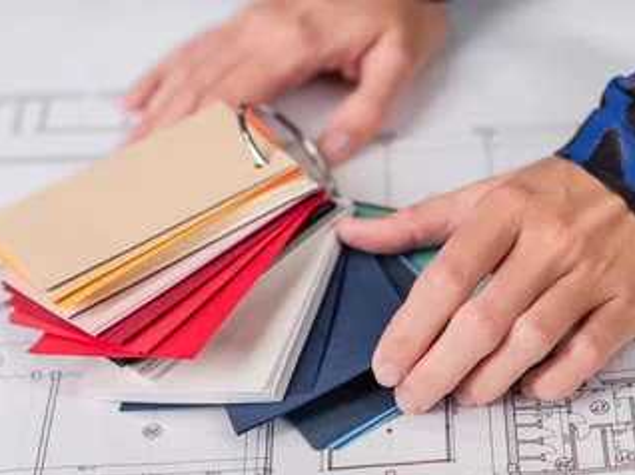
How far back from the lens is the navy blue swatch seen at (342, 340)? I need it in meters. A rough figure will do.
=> 0.64m.
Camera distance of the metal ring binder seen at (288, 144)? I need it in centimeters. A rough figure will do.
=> 71cm.
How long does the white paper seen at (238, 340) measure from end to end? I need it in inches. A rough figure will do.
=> 4in.
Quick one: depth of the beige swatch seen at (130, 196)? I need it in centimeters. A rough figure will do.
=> 65cm.
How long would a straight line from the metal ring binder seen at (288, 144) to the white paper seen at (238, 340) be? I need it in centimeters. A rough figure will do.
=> 11cm.
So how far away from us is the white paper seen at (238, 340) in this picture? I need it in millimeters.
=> 633mm.
